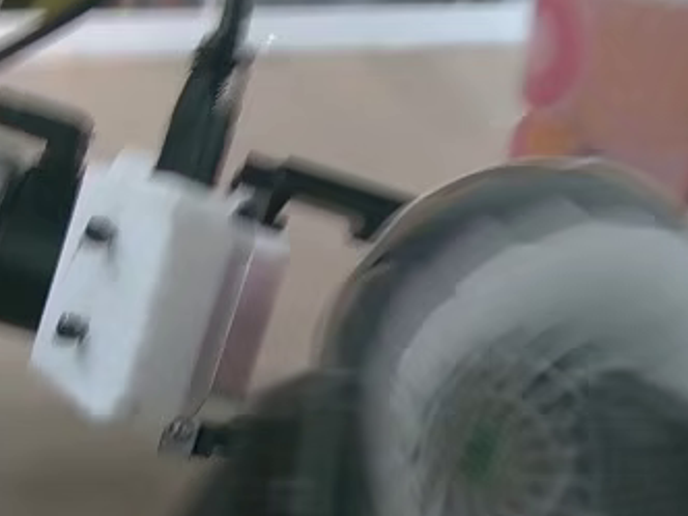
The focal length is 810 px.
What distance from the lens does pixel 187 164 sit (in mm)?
190

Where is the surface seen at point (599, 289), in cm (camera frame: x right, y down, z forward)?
(3.7, 0.4, 11.5)

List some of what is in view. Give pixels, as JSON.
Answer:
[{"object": "shuttlecock", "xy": [556, 417]}]

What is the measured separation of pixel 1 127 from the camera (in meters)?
0.229

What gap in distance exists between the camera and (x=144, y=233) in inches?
6.56

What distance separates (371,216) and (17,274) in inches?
3.79

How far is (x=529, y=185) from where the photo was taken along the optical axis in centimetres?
12.6

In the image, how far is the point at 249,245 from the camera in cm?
17.5

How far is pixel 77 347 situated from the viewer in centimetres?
17.1

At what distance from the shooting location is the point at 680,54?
9.33 inches

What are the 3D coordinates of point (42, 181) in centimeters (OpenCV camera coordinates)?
(-8.0, -2.0, 22.1)

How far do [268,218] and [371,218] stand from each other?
3.0cm

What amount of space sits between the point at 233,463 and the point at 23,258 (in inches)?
6.11

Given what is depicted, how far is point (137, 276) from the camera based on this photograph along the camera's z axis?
16.5 cm
